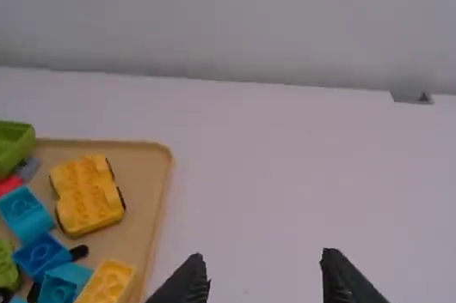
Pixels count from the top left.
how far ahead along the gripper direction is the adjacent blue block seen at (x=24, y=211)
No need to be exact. Roughly 19 centimetres.
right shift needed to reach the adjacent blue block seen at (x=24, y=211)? No
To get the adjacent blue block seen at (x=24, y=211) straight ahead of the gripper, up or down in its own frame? Down.
